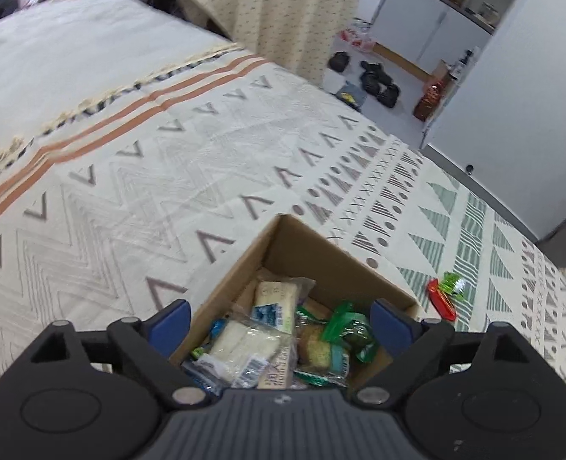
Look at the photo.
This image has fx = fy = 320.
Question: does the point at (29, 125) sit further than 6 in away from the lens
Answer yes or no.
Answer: Yes

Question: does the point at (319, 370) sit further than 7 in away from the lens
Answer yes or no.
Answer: Yes

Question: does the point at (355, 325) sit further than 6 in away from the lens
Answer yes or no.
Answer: Yes

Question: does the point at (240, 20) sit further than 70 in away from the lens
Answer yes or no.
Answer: No

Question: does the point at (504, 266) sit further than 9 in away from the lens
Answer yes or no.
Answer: Yes

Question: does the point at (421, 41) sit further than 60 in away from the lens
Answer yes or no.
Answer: Yes

